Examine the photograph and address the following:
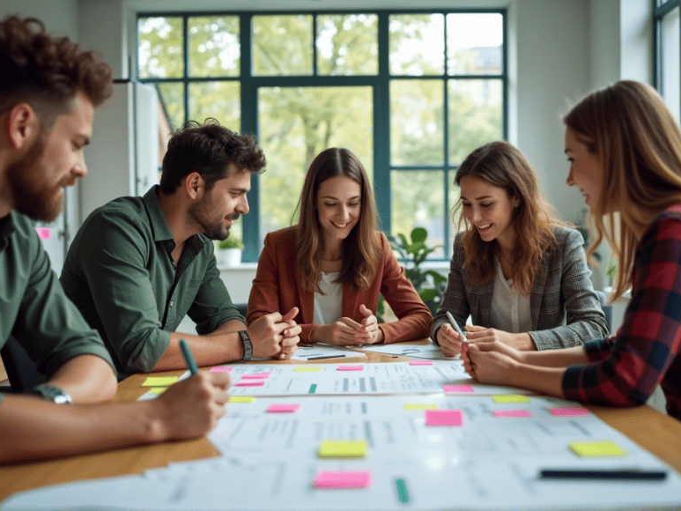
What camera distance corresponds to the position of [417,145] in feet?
18.5

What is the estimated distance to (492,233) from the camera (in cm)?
217

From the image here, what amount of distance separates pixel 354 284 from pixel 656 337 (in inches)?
56.4

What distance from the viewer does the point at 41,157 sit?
1154mm

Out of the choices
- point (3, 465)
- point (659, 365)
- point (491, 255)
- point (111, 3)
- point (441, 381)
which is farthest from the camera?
point (111, 3)

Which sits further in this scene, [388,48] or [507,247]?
[388,48]

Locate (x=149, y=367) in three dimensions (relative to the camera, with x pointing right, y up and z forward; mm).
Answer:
(-471, -277, 1616)

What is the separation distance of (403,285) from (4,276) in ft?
4.97

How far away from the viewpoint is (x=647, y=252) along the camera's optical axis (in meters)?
1.16

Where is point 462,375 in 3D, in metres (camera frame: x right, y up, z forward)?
(0.28, -0.28, 1.48)

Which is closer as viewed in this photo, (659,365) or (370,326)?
(659,365)

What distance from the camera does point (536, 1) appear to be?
17.0 feet

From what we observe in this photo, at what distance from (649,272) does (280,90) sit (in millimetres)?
4888

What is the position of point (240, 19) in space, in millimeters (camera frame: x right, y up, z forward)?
(-867, 2041, 5640)

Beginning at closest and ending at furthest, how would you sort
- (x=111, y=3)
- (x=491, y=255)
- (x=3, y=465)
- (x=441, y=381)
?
(x=3, y=465) → (x=441, y=381) → (x=491, y=255) → (x=111, y=3)

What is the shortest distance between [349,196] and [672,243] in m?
1.47

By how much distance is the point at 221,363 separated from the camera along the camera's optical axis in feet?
5.63

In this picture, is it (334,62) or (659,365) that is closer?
(659,365)

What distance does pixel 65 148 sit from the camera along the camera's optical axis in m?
1.18

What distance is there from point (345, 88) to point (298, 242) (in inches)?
135

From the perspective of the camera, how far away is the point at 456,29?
18.4ft

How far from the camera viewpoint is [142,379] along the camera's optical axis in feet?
5.00

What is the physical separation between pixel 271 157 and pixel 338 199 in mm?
3359
